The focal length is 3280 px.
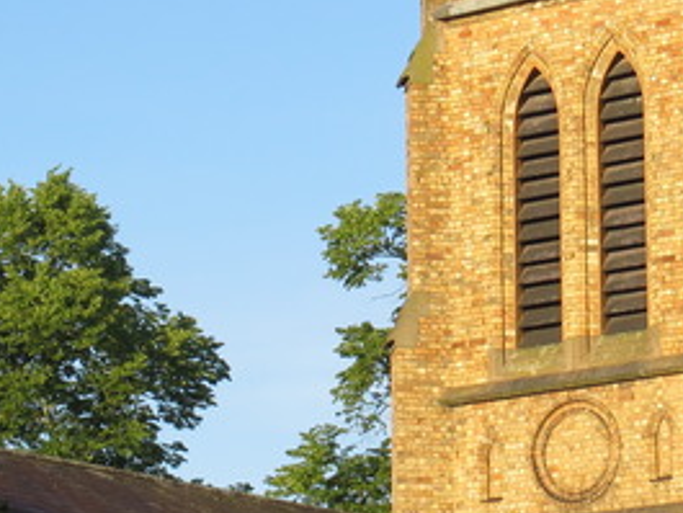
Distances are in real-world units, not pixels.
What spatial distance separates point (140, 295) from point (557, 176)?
866cm

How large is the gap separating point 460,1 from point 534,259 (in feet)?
12.9

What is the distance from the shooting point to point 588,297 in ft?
143

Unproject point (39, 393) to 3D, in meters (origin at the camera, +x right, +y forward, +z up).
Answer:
(-4.42, 48.20, -2.00)

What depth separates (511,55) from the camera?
4519cm

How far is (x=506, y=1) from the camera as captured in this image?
45.2m

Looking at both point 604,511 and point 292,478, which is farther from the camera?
point 292,478

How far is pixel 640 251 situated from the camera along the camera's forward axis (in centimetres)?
4348

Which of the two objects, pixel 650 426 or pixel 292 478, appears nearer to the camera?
pixel 650 426

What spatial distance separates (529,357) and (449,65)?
4.49 metres

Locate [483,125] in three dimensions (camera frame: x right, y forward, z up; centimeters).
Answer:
(196, 4534, 182)

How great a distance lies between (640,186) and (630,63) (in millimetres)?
1710

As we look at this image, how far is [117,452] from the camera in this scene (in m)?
48.1

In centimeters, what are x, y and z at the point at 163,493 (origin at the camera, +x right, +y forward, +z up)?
(-194, 3582, -258)

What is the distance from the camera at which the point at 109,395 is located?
4888 cm

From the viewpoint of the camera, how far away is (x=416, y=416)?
44.4 meters

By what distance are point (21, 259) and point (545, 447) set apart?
993 cm

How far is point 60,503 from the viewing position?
33.3 m

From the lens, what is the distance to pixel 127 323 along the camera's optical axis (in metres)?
49.4

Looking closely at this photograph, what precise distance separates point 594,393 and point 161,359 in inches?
359
